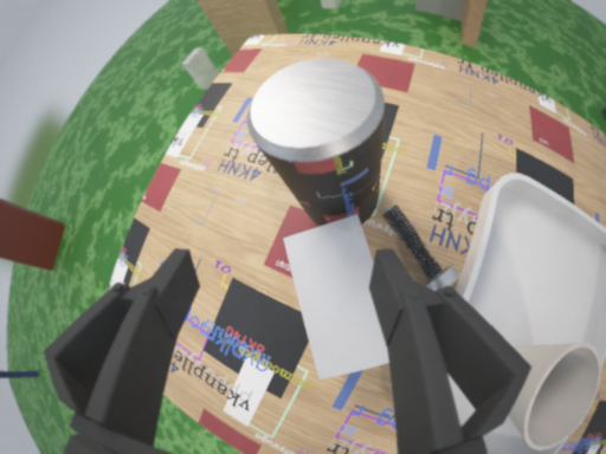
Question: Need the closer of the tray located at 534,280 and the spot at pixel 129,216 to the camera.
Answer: the tray located at 534,280

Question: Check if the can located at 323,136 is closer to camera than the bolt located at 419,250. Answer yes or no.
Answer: yes

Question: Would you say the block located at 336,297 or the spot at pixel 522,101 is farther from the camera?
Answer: the spot at pixel 522,101

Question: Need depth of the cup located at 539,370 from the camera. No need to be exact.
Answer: around 0.08 metres

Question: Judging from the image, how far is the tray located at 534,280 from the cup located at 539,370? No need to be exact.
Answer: around 0.10 metres

